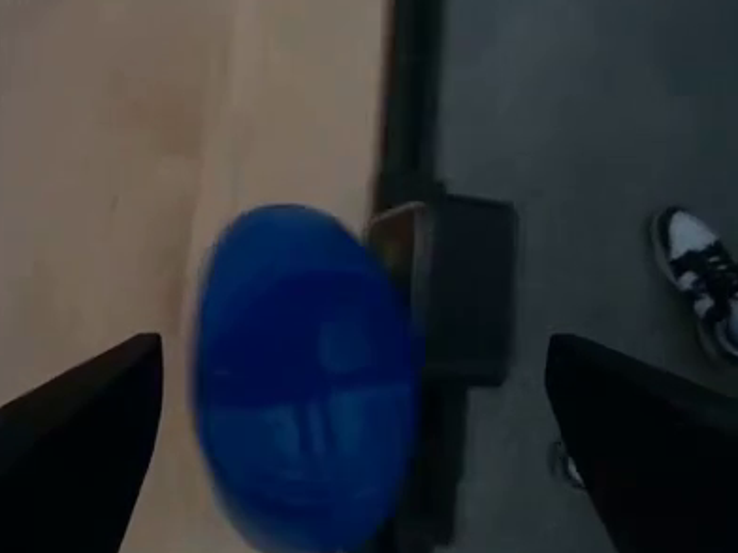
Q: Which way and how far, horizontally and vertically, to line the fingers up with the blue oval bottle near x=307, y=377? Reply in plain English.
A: Approximately 1.0cm left and 0.1cm down.
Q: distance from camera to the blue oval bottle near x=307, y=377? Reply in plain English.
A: 10.7cm.
